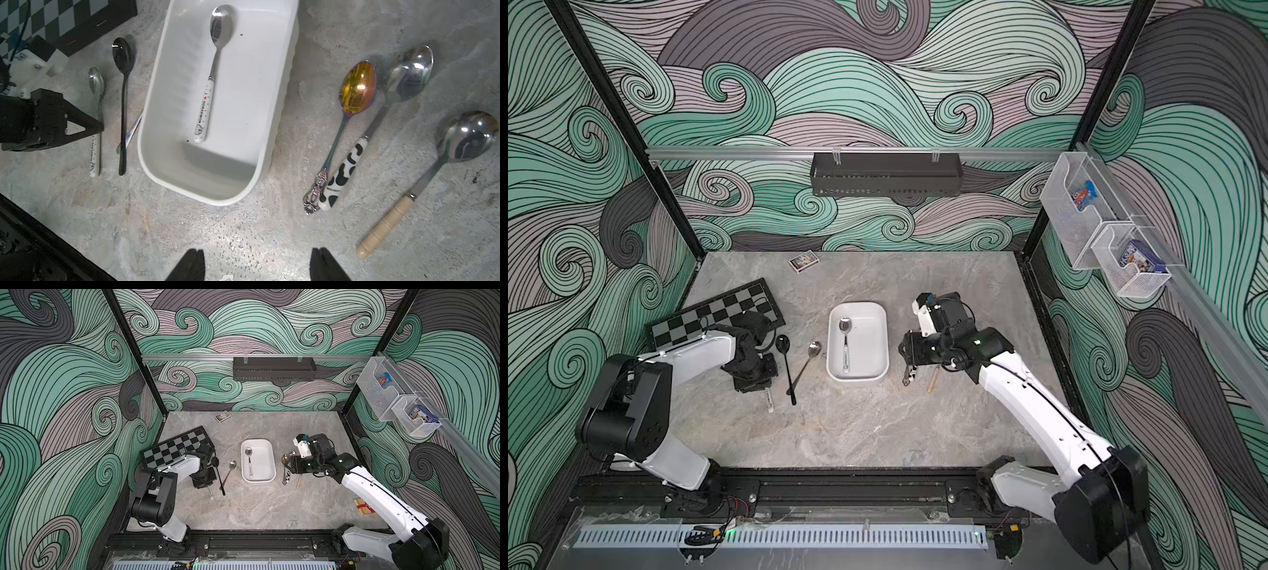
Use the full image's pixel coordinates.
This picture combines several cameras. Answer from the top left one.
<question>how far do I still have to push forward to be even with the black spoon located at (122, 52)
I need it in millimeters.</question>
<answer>318mm</answer>
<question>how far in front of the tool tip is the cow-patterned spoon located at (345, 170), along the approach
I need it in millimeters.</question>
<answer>129mm</answer>
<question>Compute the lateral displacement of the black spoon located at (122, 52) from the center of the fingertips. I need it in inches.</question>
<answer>Left: 8.3in</answer>
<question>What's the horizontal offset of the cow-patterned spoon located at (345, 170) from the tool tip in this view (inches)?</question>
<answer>Right: 3.8in</answer>
